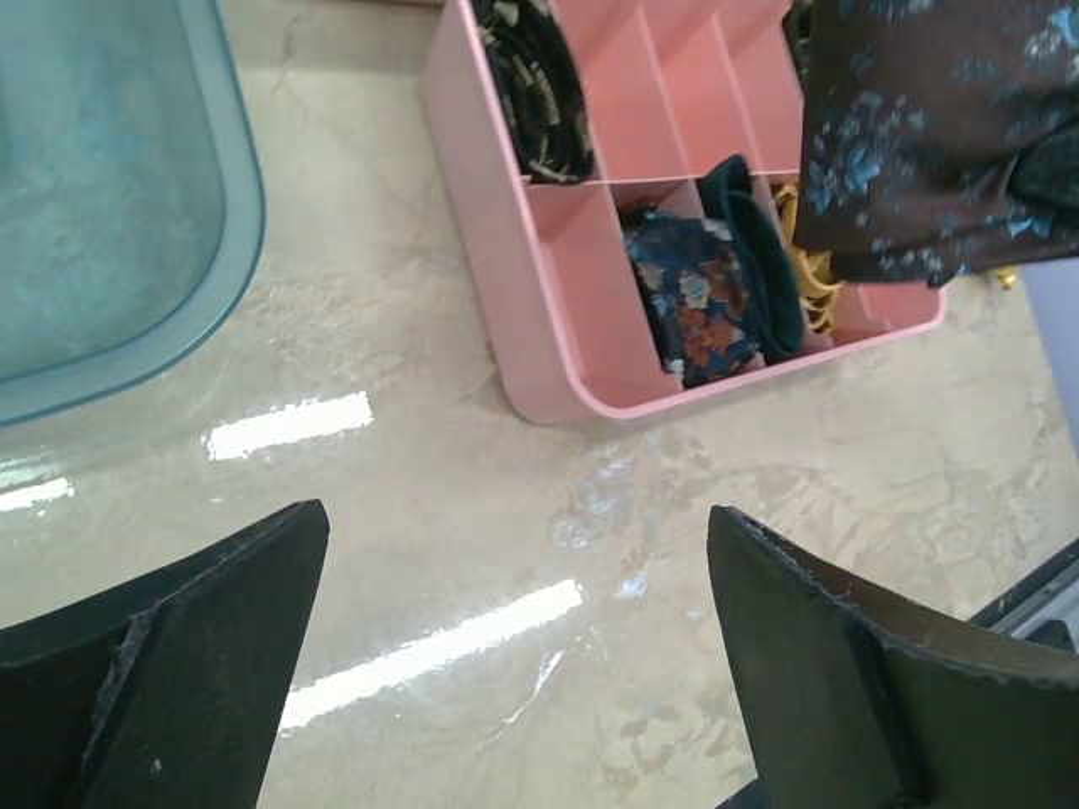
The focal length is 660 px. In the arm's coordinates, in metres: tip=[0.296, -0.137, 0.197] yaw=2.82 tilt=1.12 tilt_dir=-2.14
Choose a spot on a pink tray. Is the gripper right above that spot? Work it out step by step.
Pink tray: pixel (692, 85)
Going straight down, the gripper lands at: (351, 540)
Gap right in the picture ≈ 0.188 m
Gap up in the picture ≈ 0.288 m
Picture right, in the arm's axes = (cos(yaw), sin(yaw)) = (cos(2.82), sin(2.82)) = (-0.949, 0.316)
Picture up, in the arm's axes = (-sin(yaw), cos(yaw)) = (-0.316, -0.949)
Move = gap right × picture right + gap up × picture up = 0.188 × (-0.949, 0.316) + 0.288 × (-0.316, -0.949) = (-0.269, -0.214) m
Target = tip + move = (0.296, -0.137) + (-0.269, -0.214) = (0.027, -0.351) m
Length of the move = √((-0.269)² + (-0.214)²) = 0.344 m
Lined up (within 0.02 m)? 0.344 ≥ 0.02, so no
